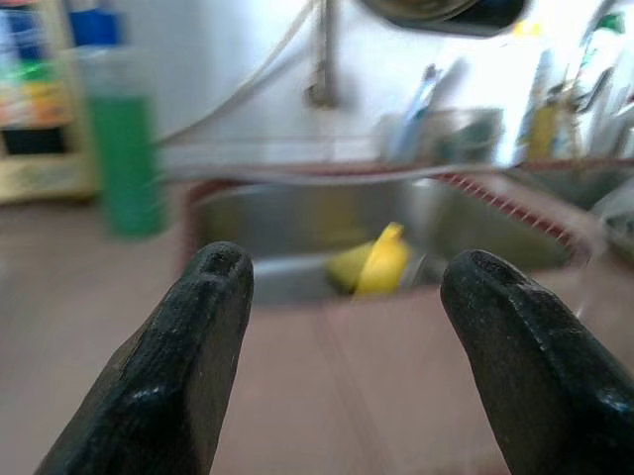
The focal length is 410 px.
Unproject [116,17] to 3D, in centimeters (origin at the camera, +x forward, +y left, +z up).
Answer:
(34.0, 17.3, 18.5)

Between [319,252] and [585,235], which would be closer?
[585,235]

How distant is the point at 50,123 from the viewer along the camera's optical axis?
1.324 ft

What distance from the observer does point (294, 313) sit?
0.293 meters

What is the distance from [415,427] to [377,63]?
1.915ft

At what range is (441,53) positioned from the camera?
67.3 centimetres

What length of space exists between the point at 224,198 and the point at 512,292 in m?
0.519

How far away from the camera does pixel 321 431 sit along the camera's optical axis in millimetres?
203

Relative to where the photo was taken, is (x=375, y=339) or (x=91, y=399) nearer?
(x=91, y=399)

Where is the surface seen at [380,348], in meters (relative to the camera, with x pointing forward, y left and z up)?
(0.260, -0.040, -0.075)

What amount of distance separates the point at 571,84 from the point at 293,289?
629 millimetres

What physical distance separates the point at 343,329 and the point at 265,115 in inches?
17.61

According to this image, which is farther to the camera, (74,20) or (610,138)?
(610,138)

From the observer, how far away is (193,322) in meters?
0.067

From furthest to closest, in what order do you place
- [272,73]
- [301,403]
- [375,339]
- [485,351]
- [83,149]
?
[272,73]
[83,149]
[375,339]
[301,403]
[485,351]

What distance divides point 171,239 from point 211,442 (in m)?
0.355

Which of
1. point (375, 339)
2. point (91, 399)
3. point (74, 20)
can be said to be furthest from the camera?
point (74, 20)

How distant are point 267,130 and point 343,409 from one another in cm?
50.9

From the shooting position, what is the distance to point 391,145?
2.157ft

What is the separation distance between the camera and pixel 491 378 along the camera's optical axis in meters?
0.079

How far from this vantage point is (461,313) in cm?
9.4

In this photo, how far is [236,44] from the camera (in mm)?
578

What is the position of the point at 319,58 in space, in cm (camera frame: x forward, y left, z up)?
(59.1, 0.0, 26.0)
